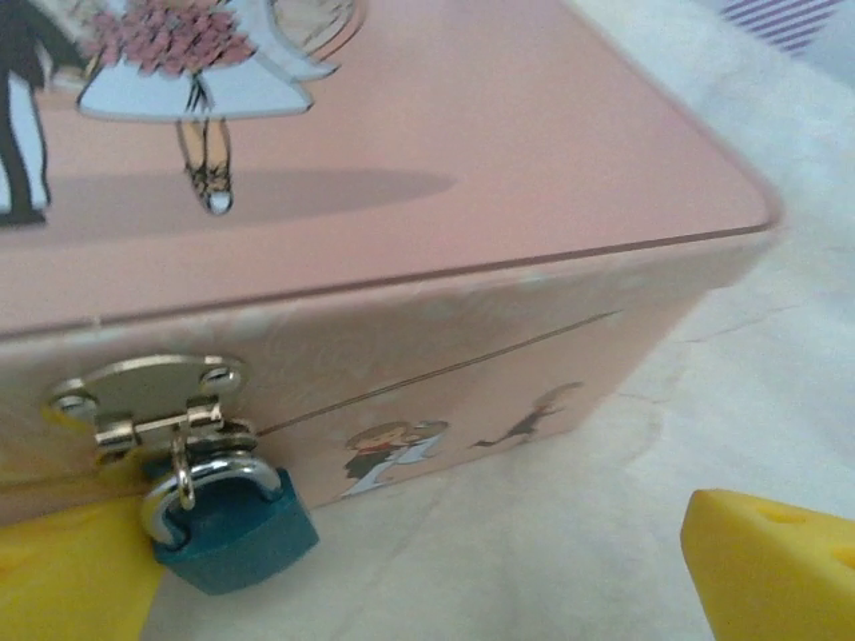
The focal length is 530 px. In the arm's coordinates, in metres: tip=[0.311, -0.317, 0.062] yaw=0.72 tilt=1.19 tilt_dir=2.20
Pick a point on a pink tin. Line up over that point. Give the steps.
Pink tin: pixel (437, 257)
Going straight down, the gripper lands at: (383, 586)
Offset right in the picture ≈ -0.008 m (as if seen from straight overhead; perspective puts the point's pixel right of the landing spot)
Offset up in the picture ≈ 0.019 m
Picture right, in the arm's axes = (cos(yaw), sin(yaw)) = (cos(0.72), sin(0.72)) = (0.752, 0.659)
Picture up, in the arm's axes = (-sin(yaw), cos(yaw)) = (-0.659, 0.752)
Move = offset right · picture right + offset up · picture up = -0.008 · (0.752, 0.659) + 0.019 · (-0.659, 0.752) = (-0.019, 0.009) m
Goal = tip + move = (0.311, -0.317) + (-0.019, 0.009) = (0.292, -0.308) m
Length of the move = √((-0.019)² + 0.009²) = 0.021 m
Already lined up (within 0.02 m)? 0.021 ≥ 0.02, so no
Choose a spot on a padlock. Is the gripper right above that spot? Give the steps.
Padlock: pixel (247, 528)
Going straight down, the gripper lands at: (383, 586)
Offset right in the picture ≈ -0.030 m
Offset up in the picture ≈ -0.003 m
Picture right, in the arm's axes = (cos(yaw), sin(yaw)) = (cos(0.72), sin(0.72)) = (0.752, 0.659)
Picture up, in the arm's axes = (-sin(yaw), cos(yaw)) = (-0.659, 0.752)
Move = offset right · picture right + offset up · picture up = -0.030 · (0.752, 0.659) + (-0.003) · (-0.659, 0.752) = (-0.021, -0.022) m
Goal = tip + move = (0.311, -0.317) + (-0.021, -0.022) = (0.290, -0.339) m
Length of the move = √((-0.021)² + (-0.022)²) = 0.030 m
Lined up (within 0.02 m)? 0.030 ≥ 0.02, so no
